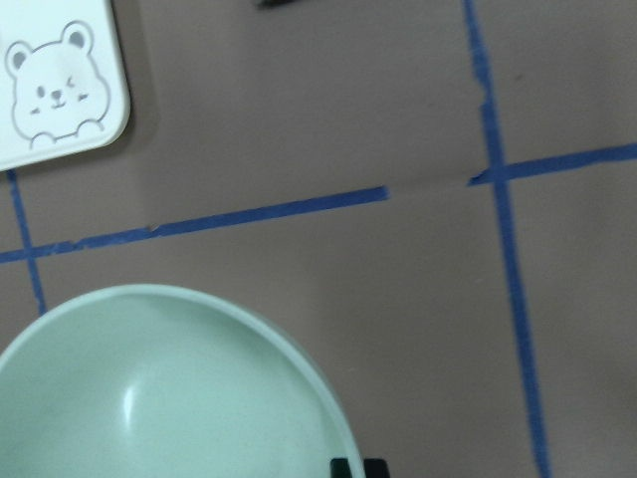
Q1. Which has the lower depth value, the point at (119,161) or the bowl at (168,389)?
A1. The bowl at (168,389).

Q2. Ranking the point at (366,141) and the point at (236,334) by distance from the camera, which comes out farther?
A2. The point at (366,141).

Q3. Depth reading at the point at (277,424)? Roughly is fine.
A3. Around 18 centimeters.

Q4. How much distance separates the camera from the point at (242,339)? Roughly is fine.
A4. Around 18 centimeters.

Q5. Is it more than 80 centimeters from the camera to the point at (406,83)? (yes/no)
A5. No.

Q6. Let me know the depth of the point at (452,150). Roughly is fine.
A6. Around 30 centimeters.

